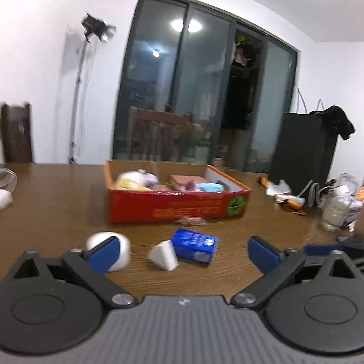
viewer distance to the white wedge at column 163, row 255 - 292 millimeters
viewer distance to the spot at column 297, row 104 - 2545 millimeters
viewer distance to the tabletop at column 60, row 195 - 458 millimeters
